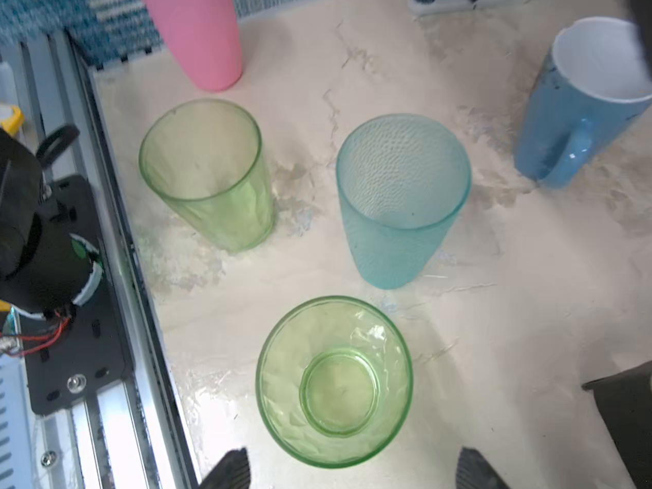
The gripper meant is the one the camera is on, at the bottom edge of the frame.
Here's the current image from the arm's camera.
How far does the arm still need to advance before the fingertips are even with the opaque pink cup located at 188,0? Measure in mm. 302 mm.
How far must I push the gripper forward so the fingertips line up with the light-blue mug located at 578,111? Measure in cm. 21.7 cm.
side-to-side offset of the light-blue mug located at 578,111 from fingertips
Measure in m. 0.164 m right.
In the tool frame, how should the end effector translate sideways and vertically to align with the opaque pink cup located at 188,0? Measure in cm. 14.4 cm left and 15.5 cm up.
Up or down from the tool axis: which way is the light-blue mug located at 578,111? Up.
